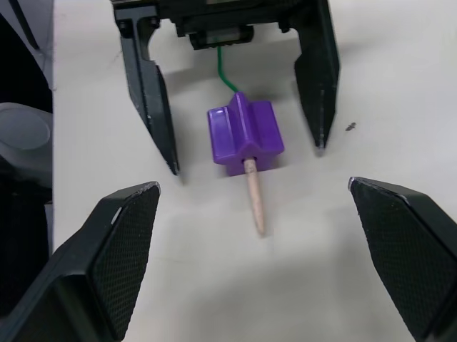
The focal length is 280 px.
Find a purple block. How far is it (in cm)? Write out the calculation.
Position in the image: (243, 127)
Edge pixels: (211, 138), (277, 126)
Apparent size = √((277 - 211)² + (138 - 126)²) = 67 px
Real size ≈ 3.2 cm
Depth = focal length × real size / apparent size = 280 × 3.2 / 67 = 13.4 cm
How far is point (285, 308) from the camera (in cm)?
11.6
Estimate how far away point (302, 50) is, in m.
0.15
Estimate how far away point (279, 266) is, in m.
0.12
